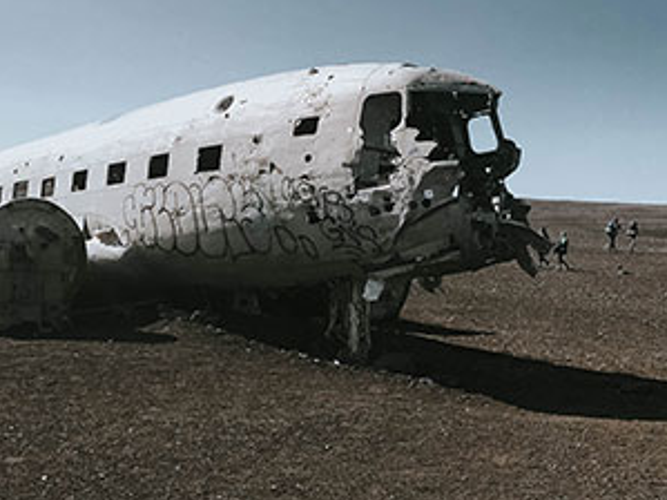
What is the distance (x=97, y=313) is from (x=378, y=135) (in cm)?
848

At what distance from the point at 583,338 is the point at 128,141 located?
12.3 metres

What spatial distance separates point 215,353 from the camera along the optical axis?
16.5 meters

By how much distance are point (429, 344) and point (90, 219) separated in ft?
28.5

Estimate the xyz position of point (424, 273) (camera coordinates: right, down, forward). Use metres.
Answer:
(1.71, 0.44, 15.93)

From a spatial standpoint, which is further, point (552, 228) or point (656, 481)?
point (552, 228)

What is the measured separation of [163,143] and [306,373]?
6.54m

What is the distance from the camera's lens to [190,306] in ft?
65.3

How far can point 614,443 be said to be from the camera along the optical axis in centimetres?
1202

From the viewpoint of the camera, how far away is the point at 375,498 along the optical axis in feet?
31.6

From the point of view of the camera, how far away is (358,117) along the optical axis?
15851 mm

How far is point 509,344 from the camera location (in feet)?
67.1

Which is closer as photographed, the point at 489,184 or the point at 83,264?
the point at 489,184

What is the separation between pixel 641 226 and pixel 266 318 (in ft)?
213

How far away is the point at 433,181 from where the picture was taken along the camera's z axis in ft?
49.5

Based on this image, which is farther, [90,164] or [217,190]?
[90,164]

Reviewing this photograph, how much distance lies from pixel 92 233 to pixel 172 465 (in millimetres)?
11016

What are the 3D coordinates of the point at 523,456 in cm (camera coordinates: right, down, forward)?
(250, 272, 1122)

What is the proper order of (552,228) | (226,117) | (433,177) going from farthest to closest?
1. (552,228)
2. (226,117)
3. (433,177)

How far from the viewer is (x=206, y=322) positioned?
18686mm

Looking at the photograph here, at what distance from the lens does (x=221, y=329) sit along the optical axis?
60.3 feet

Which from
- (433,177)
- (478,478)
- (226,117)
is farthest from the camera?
(226,117)

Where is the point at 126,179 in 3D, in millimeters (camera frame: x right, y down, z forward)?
(-4853, -1646, 19644)
